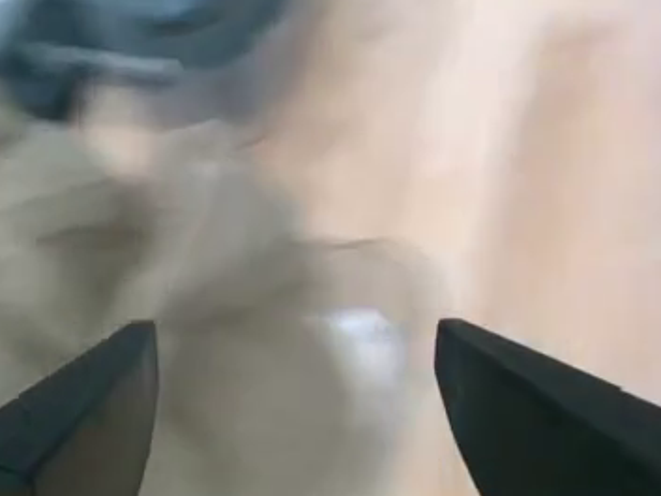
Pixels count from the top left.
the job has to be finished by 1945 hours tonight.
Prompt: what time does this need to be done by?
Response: by 1945 hours

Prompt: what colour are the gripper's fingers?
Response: they're dark, close to black.

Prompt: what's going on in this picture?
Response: it's a very blurry view past two dark gripper fingers, with something soft-looking and tan on the left, a dark shape in the top left corner and a pale surface on the right.

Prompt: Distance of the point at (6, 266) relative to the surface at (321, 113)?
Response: The distance is about 25.6 centimetres.

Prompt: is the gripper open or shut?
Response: it's open.

